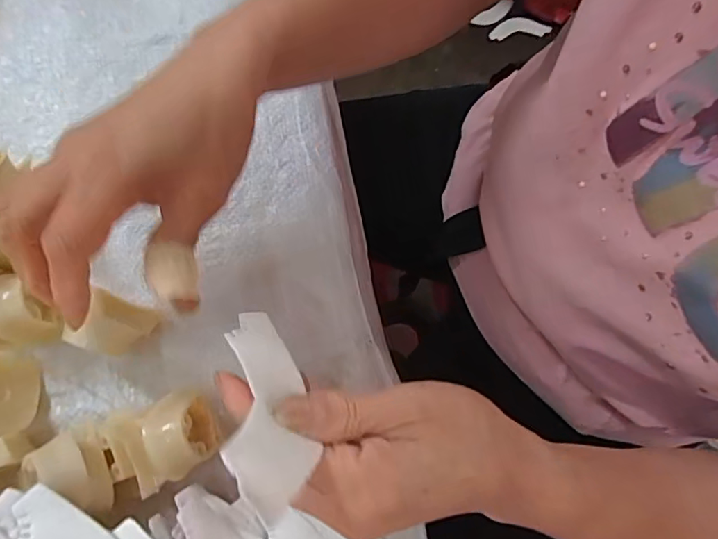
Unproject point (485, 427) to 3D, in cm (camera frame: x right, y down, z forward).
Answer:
(5.0, 6.3, 21.2)

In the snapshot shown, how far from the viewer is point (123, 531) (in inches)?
8.51

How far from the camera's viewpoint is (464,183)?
1.423ft

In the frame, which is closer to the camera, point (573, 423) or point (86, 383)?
point (86, 383)

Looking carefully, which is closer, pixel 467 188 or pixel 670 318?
pixel 670 318

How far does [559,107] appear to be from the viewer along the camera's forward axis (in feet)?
0.931

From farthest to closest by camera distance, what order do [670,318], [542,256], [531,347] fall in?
[531,347] → [542,256] → [670,318]

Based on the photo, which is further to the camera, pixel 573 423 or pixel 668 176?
pixel 573 423

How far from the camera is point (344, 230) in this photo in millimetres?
328

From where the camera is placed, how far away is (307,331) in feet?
1.019

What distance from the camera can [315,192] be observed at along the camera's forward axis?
33.1cm

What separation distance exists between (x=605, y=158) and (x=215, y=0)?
266 mm

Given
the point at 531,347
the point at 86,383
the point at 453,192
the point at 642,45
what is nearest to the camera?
the point at 642,45

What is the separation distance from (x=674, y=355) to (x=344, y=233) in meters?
0.186

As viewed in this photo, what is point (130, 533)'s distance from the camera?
8.55 inches

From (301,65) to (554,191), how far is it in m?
0.158

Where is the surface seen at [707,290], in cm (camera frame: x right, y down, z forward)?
(14.5, 0.9, 22.7)

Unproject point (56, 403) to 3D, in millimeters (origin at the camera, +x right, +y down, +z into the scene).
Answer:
(-172, 76, 289)

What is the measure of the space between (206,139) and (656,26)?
19.0 cm

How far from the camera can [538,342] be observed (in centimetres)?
38.7

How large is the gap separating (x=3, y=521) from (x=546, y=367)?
0.339 metres

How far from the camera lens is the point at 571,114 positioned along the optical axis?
0.911 ft

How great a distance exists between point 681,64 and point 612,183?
64mm
